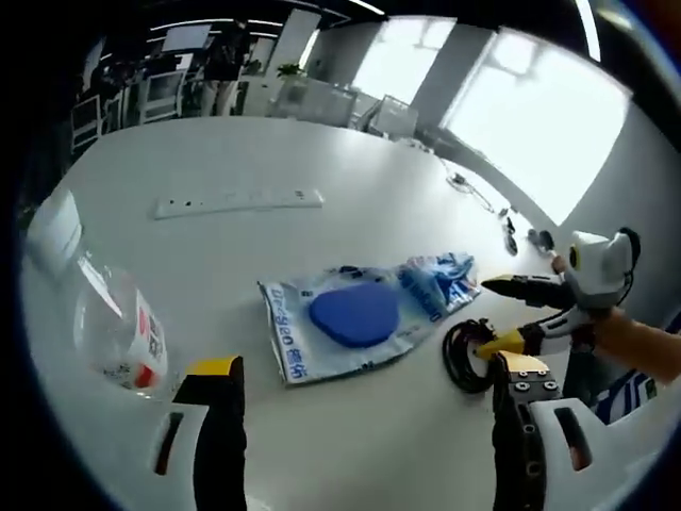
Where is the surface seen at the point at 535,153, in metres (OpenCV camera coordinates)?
(1.641, -1.031, 1.484)

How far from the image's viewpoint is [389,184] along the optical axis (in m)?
0.568

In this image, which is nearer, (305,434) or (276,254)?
(305,434)

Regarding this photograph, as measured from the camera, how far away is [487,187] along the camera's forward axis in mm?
1340

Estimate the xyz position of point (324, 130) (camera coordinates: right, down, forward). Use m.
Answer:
(-0.147, -0.503, 0.747)

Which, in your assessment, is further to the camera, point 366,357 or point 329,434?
point 366,357

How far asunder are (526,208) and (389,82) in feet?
9.035

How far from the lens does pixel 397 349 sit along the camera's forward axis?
0.228 meters

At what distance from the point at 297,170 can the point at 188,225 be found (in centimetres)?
26.6

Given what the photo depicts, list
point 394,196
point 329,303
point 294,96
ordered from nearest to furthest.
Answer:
1. point 329,303
2. point 394,196
3. point 294,96

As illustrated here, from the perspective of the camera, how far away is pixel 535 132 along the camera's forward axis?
140.7cm

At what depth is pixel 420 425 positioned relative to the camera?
0.185 m

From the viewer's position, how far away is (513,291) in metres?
0.244

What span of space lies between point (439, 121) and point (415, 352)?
270.3 centimetres

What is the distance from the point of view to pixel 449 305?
12.58 inches

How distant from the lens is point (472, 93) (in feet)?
5.851

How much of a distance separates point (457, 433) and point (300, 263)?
0.283m
